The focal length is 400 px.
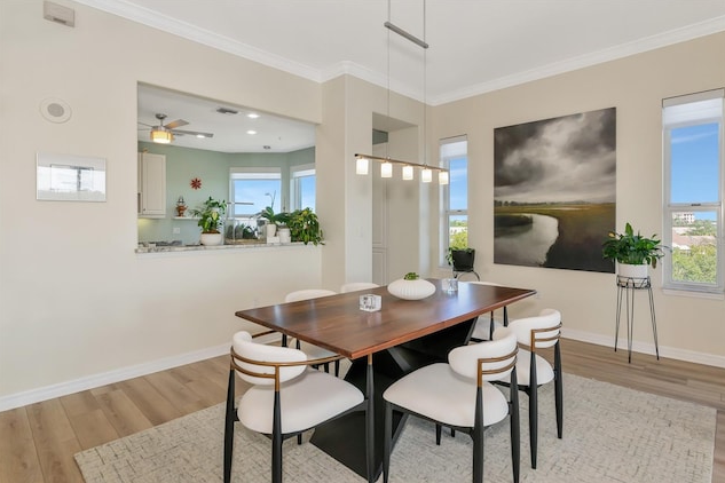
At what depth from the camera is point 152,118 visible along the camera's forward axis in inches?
236

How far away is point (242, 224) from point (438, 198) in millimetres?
4636

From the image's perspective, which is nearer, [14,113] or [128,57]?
[14,113]

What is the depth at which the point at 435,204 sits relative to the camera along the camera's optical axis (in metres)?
5.64

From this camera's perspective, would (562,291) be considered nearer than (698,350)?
No

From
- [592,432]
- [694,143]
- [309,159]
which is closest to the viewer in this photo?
[592,432]

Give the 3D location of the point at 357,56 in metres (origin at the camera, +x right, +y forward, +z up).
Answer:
(-0.05, 4.27, 1.97)

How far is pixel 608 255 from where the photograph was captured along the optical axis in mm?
3779

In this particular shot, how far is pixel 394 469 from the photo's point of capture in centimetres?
211

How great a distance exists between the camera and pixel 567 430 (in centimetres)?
248

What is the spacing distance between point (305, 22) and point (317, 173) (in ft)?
5.65

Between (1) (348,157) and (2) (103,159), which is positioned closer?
(2) (103,159)

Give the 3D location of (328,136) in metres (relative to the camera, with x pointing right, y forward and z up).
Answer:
(-0.40, 4.71, 1.23)

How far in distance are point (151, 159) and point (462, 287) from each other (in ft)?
18.7

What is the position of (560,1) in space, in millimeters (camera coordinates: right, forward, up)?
(1590, 3212, 1925)

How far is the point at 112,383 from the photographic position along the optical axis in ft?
10.6

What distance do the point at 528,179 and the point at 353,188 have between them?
6.71 feet

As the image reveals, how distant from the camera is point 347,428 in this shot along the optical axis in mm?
2338

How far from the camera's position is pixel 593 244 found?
4215mm

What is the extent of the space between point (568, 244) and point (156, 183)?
624 centimetres

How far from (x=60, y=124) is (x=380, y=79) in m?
3.27

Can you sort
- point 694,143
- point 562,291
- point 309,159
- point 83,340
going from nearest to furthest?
point 83,340, point 694,143, point 562,291, point 309,159

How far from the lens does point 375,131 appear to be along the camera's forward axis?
594 cm
